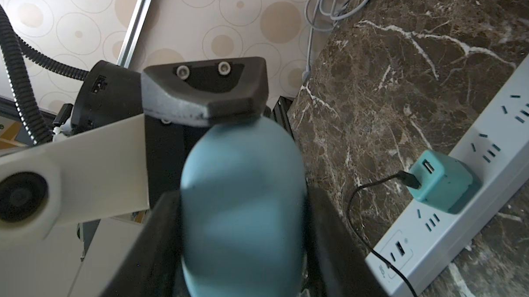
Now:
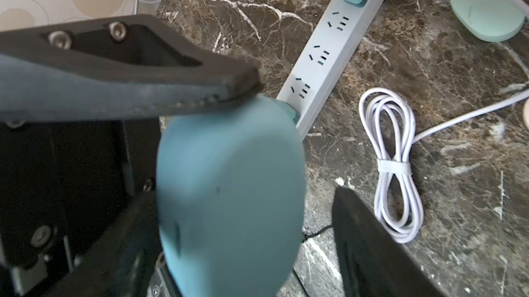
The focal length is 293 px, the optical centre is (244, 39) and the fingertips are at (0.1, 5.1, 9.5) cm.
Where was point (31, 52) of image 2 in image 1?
[156, 76]
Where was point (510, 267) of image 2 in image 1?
out of view
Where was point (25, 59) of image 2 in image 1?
[153, 80]
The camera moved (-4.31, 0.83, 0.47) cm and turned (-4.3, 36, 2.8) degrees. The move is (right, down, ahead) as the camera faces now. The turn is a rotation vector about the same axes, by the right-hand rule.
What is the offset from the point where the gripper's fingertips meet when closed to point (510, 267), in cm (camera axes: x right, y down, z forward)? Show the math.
Match in image 1: out of view, so can't triangulate
Depth by eye ≈ 22.2 cm
Right of the camera ≈ 20.3 cm
Down from the camera ≈ 16.2 cm
Offset = (right, down, depth) - fingertips = (20.3, 16.2, 22.2) - (0.1, 5.1, 9.5) = (20.2, 11.1, 12.7) cm
Between the fingers? no
